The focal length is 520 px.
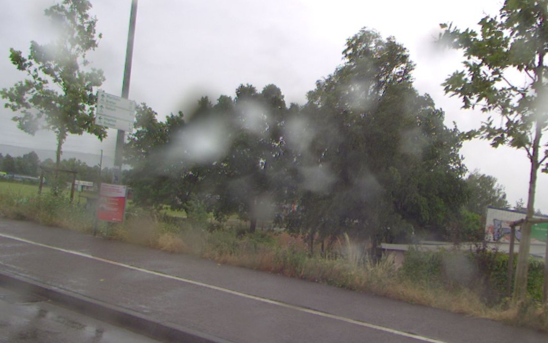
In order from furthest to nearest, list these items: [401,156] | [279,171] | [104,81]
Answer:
[279,171] > [401,156] > [104,81]

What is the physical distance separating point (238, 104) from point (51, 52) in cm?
3103

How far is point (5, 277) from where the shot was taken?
299 inches

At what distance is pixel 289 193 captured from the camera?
4396 cm

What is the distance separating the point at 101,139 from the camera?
1770 cm

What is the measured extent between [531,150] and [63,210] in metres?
12.0

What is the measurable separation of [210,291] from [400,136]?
30500mm

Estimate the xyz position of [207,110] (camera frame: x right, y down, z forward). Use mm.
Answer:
(-6253, -5607, 51716)

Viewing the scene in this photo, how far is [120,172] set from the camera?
13300mm

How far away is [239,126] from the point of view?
4601 cm

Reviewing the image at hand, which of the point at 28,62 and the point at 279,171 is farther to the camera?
the point at 279,171

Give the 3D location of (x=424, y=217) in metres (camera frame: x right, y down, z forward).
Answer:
(14.15, 4.08, 47.84)

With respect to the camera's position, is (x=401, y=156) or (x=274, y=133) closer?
(x=401, y=156)

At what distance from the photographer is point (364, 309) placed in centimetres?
733

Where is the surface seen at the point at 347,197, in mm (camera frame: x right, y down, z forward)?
(5535, 1867, 38967)

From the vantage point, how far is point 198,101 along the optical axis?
53.5 metres

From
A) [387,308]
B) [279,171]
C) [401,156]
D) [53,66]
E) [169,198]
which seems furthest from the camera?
[169,198]

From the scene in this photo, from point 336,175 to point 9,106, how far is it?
939 inches

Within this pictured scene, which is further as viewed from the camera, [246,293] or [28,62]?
[28,62]

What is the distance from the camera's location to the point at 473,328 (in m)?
6.70

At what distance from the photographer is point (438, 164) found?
54578 millimetres

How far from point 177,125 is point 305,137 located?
16201 mm

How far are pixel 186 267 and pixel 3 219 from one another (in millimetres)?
7633
